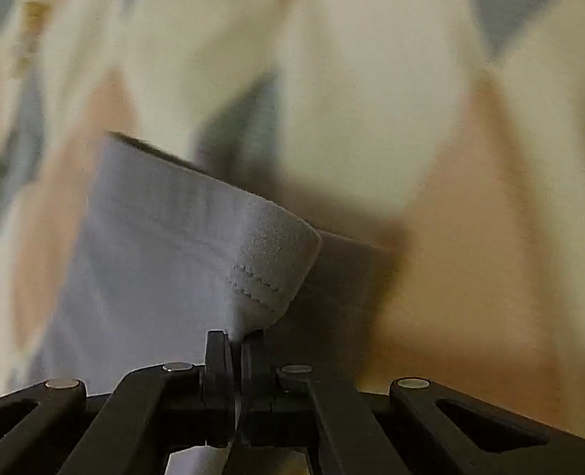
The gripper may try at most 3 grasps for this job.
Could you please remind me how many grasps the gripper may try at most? At most 3 grasps.
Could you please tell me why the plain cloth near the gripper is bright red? The plain cloth near the gripper is actually grey, not bright red.
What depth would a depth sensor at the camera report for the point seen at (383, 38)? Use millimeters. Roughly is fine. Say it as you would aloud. Two hundred three millimetres
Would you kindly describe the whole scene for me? A plain grey cloth with a raised fold lies on a patterned fabric in cream, orange-brown and grey tones. The dark gripper is visible along the bottom edge, with its tips close to the fold. The background is somewhat blurry.
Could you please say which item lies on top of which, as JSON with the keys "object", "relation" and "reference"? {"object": "plain grey cloth", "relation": "on", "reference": "patterned fabric"}
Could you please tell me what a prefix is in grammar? A prefix is a group of letters added to the start of a word to change its meaning, such as "re-" in "rewrite".
